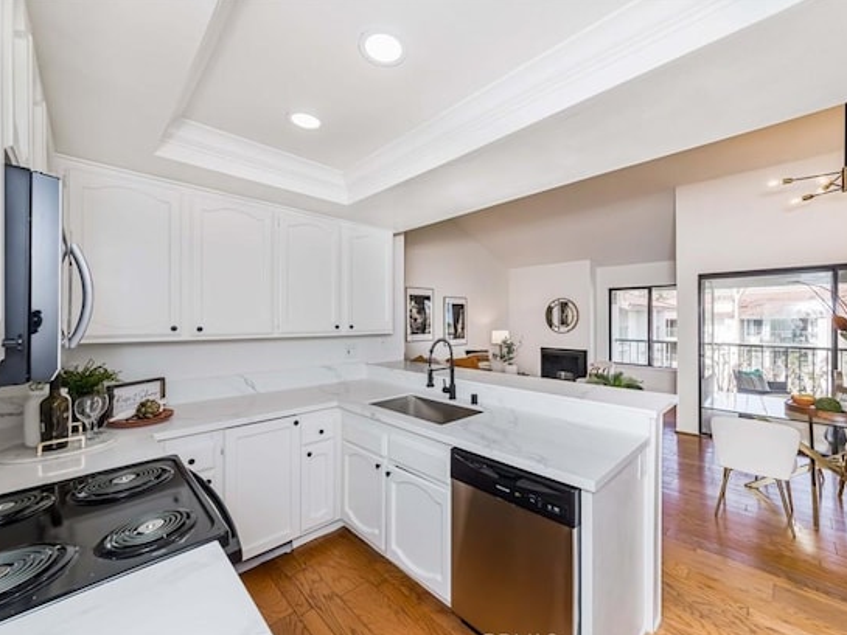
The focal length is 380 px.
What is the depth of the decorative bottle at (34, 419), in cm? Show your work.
Opposite edges: (38, 384), (27, 447)
Actual size ≈ 29.0 cm
Size in the image = √((38 - 27)² + (447 - 384)²) = 64 px
Distance from the camera = focal length × actual size / size in the image = 380 × 29.0 / 64 = 172.2 cm
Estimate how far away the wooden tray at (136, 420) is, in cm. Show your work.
Opposite edges: (109, 428), (174, 412)
Actual size ≈ 36.6 cm
Size in the image = √((174 - 109)² + (428 - 412)²) = 67 px
Distance from the camera = focal length × actual size / size in the image = 380 × 36.6 / 67 = 207.6 cm
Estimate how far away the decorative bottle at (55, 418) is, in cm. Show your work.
Opposite edges: (56, 376), (56, 449)
Actual size ≈ 33.3 cm
Size in the image = 449 - 376 = 73 px
Distance from the camera = focal length × actual size / size in the image = 380 × 33.3 / 73 = 173.3 cm
